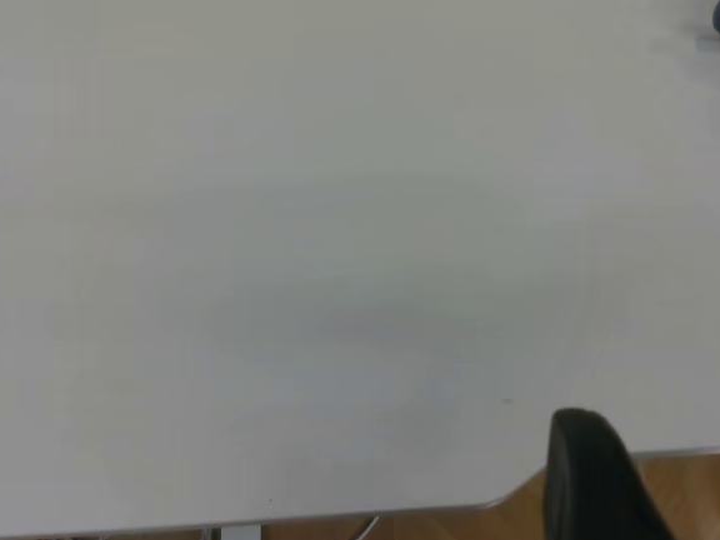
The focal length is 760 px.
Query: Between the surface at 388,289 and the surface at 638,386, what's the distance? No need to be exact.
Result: 16cm
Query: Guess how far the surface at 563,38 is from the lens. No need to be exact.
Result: 59cm
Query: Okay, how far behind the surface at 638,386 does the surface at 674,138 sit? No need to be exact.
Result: 9cm
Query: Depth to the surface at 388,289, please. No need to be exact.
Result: 49cm
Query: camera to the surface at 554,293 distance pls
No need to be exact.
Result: 48cm
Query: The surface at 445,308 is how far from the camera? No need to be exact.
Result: 48cm
